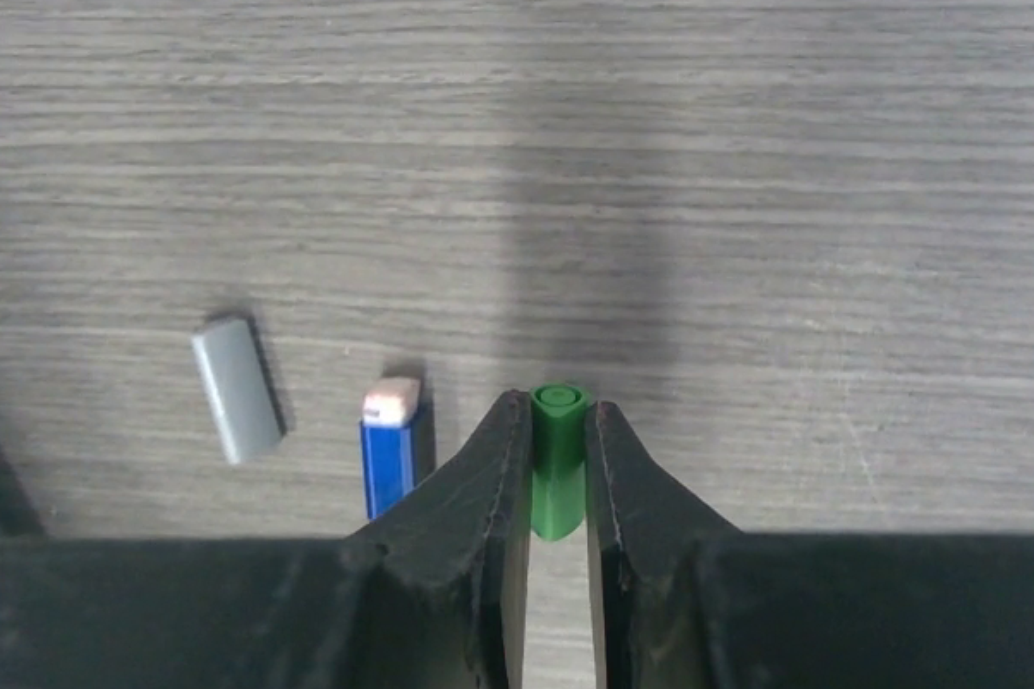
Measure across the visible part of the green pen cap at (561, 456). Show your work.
Physical size ≈ 2.9 cm
Edges: (561, 384), (561, 538)
Size in the image = 538 - 384 = 154 px
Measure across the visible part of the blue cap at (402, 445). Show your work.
Physical size ≈ 1.5 cm
Edges: (362, 448), (434, 444)
Size in the image = sqrt((434 - 362)^2 + (448 - 444)^2) = 72 px
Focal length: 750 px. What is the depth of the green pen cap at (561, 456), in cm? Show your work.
Depth = focal length * physical size / size in the image = 750 * 2.9 / 154 = 14.1 cm
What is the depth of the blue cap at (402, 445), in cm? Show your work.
Depth = focal length * physical size / size in the image = 750 * 1.5 / 72 = 15.6 cm
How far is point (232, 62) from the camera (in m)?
0.145
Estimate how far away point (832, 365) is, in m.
0.151
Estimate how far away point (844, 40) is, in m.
0.134
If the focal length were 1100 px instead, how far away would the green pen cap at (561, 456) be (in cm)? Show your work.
Depth = focal length * physical size / size in the image = 1100 * 2.9 / 154 = 20.7 cm
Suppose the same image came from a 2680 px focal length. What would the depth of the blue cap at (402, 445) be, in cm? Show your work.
Depth = focal length * physical size / size in the image = 2680 * 1.5 / 72 = 55.8 cm
